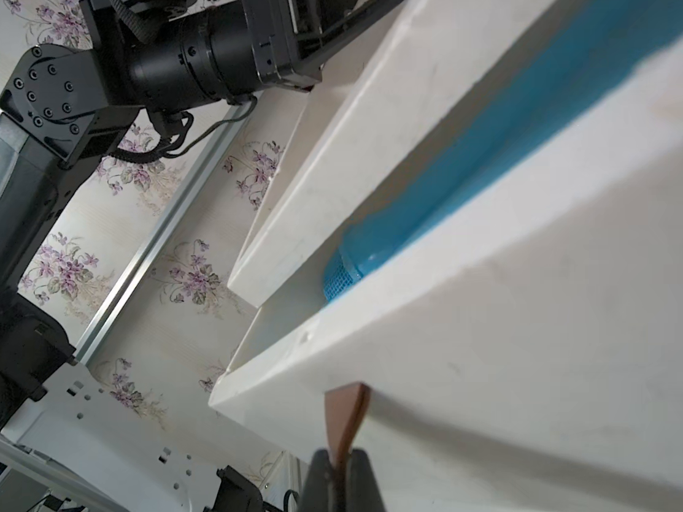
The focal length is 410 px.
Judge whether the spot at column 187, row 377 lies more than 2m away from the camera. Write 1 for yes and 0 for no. 0
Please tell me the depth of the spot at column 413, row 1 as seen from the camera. 9cm
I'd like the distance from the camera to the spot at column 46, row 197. 32cm
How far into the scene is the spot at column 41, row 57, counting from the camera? 27cm
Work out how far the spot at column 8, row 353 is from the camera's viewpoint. 35cm
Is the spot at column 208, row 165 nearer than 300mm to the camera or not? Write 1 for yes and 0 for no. 0
